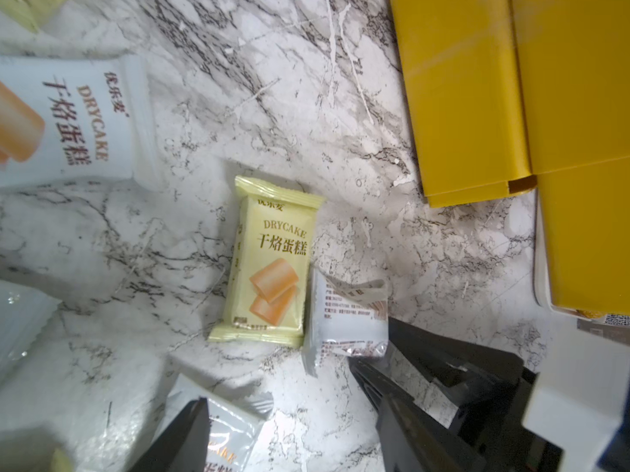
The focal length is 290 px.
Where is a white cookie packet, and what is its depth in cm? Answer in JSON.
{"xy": [348, 309], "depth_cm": 16.5}
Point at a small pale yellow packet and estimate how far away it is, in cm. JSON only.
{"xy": [273, 239], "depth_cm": 14.8}
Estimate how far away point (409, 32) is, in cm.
21.2
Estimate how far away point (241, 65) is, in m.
0.158
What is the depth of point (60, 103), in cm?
10.5
